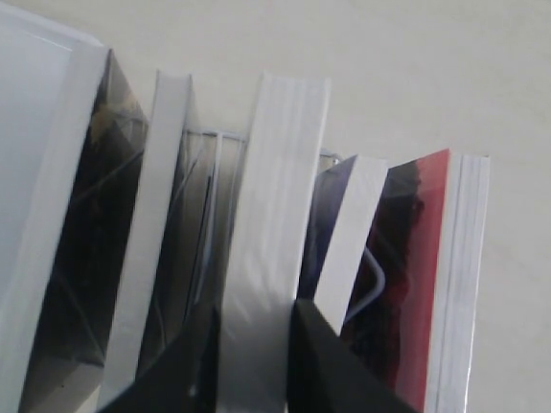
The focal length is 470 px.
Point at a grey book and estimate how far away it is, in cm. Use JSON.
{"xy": [272, 219], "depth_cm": 10.5}
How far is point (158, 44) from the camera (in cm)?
37.4
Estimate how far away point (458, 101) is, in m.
0.41
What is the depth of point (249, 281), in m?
0.10
